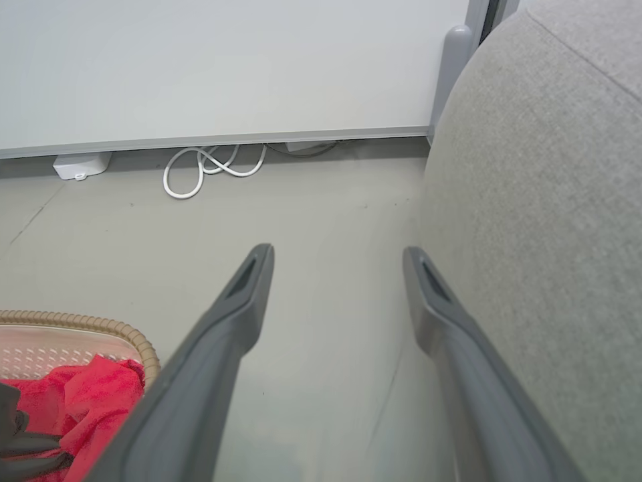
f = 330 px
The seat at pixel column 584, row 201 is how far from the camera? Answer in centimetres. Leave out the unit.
11.9
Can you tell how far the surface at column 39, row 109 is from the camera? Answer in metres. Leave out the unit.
0.566
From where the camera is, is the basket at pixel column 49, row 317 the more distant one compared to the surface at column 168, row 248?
nope
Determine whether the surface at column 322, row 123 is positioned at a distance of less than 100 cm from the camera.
yep
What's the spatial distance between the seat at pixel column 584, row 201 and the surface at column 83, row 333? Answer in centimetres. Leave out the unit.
35.6
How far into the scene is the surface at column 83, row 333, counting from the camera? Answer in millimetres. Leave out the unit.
283
